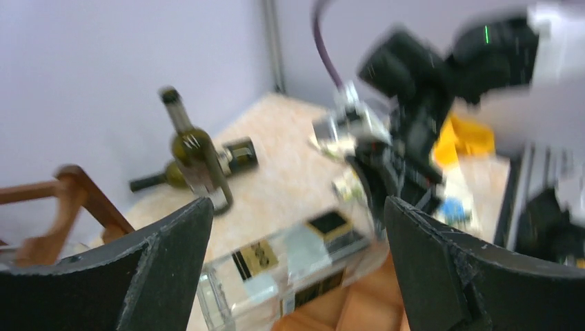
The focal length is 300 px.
[request] ok so the spot at pixel column 112, row 238 and the spot at pixel column 225, row 120, which one is further away from the camera in this shot
[reply] spot at pixel column 225, row 120
[request] Which of the spot at pixel column 547, row 190 and the spot at pixel column 448, row 65 is the camera farther from?
[reply] spot at pixel column 547, row 190
[request] In terms of distance from the camera, by what margin does the spot at pixel column 563, row 198 exceed the spot at pixel column 252, row 256? Use m. Digits only.
[reply] 0.144
[request] How far back from the lens is the spot at pixel column 21, row 21? Use m. Digits only.
[reply] 0.446
[request] Q: distance between the spot at pixel column 21, row 21 and the spot at pixel column 112, row 238? Use m. Digits only.
[reply] 0.355
[request] How far are the spot at pixel column 547, row 190 and the spot at pixel column 563, row 198 from each other? Use m. Digits only.
[reply] 0.033
